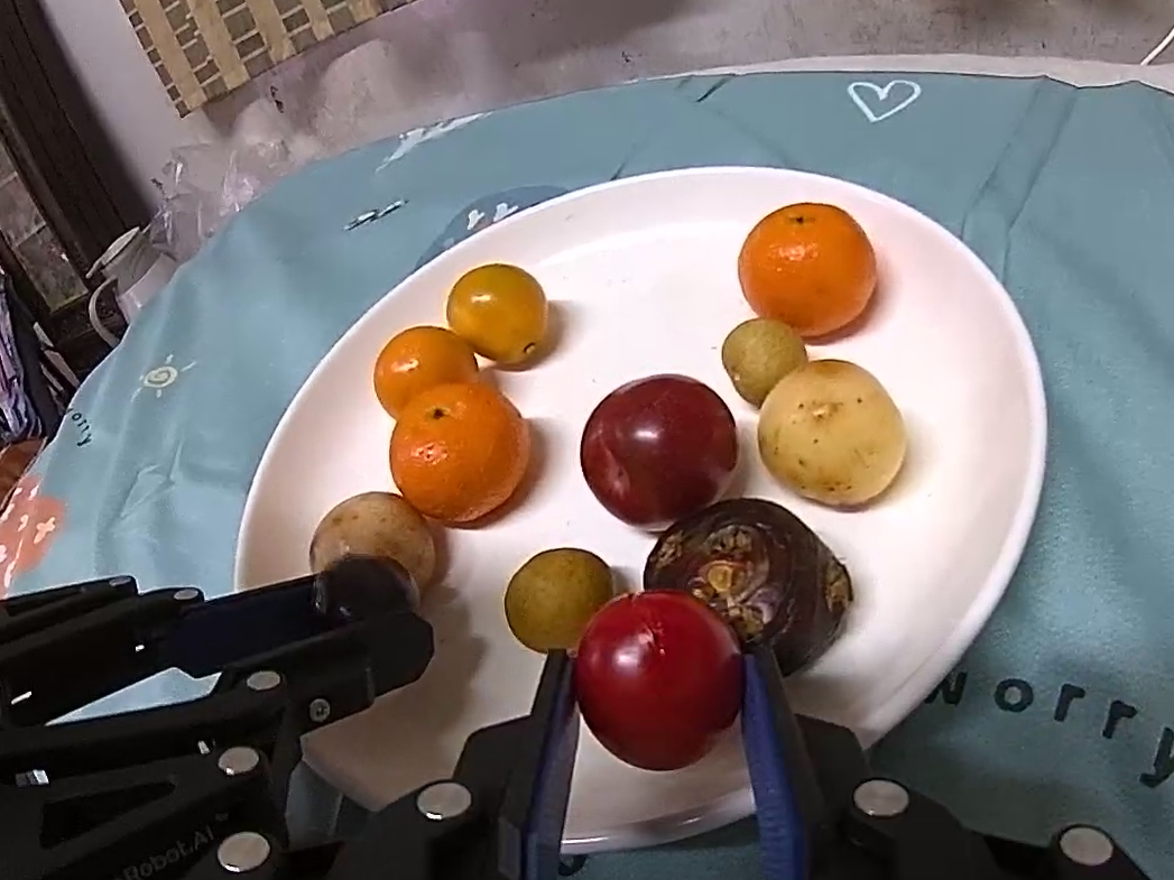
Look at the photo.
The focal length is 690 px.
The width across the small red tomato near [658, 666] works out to 2.8 centimetres.
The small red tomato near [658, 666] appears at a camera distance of 10.9 centimetres.
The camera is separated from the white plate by 27.1 centimetres.
